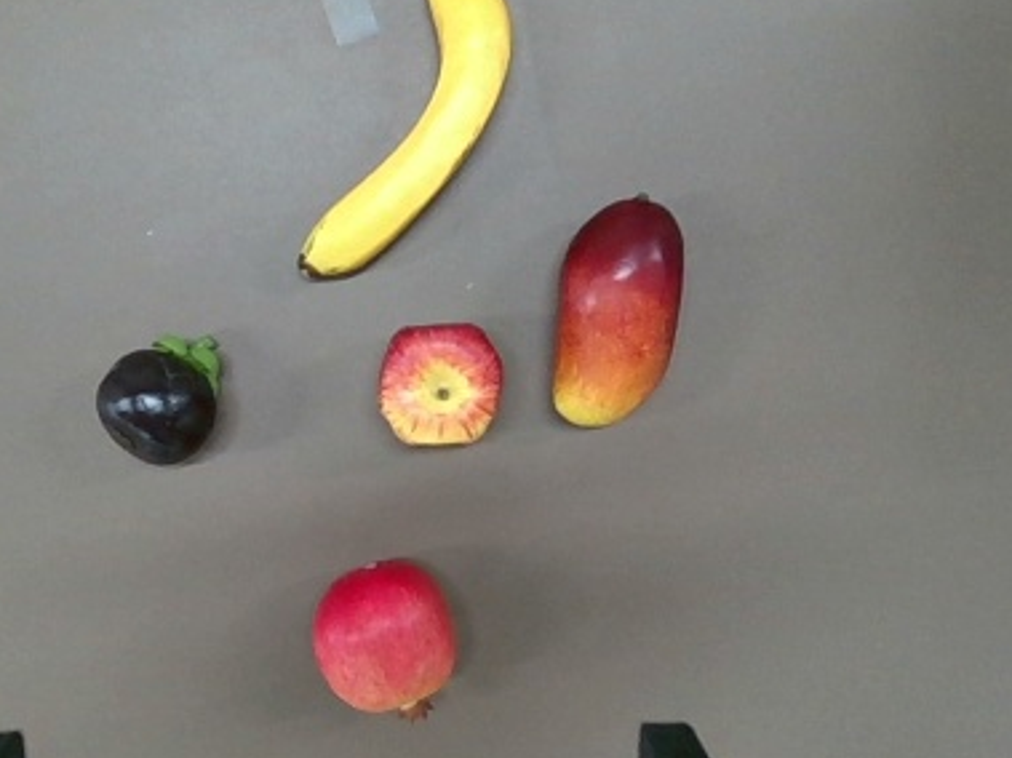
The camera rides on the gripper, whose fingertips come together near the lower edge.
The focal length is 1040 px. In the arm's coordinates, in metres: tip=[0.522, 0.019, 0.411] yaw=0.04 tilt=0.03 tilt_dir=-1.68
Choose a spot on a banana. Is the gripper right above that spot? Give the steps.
Banana: pixel (377, 212)
Going straight down, the gripper lands at: (390, 395)
Offset right in the picture ≈ -0.004 m
Offset up in the picture ≈ 0.092 m
Picture right, in the arm's axes = (cos(yaw), sin(yaw)) = (cos(0.04), sin(0.04)) = (0.999, 0.040)
Picture up, in the arm's axes = (-sin(yaw), cos(yaw)) = (-0.040, 0.999)
Move = offset right * picture right + offset up * picture up = -0.004 * (0.999, 0.040) + 0.092 * (-0.040, 0.999) = (-0.008, 0.092) m
Target = tip + move = (0.522, 0.019) + (-0.008, 0.092) = (0.514, 0.111) m
Distance to move = sqrt((-0.008)^2 + 0.092^2) = 0.092 m
Lined up (within 0.02 m)? 0.092 >= 0.02, so no
